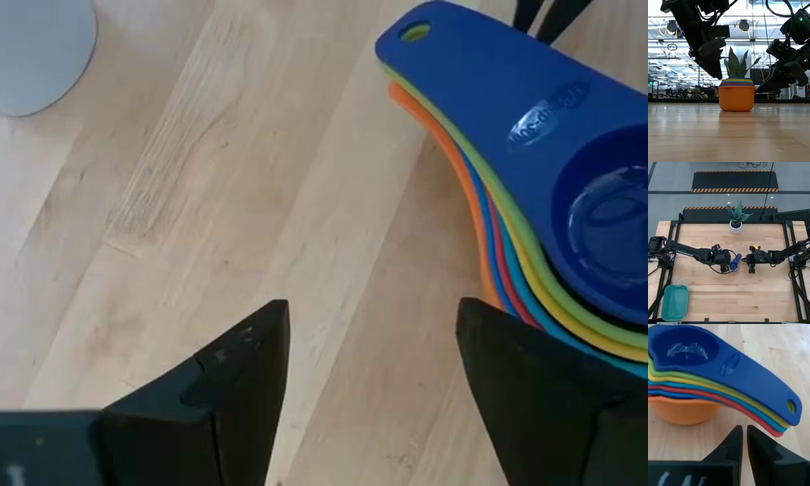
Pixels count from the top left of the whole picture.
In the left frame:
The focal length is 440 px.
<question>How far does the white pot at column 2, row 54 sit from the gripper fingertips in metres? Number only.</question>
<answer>0.246</answer>
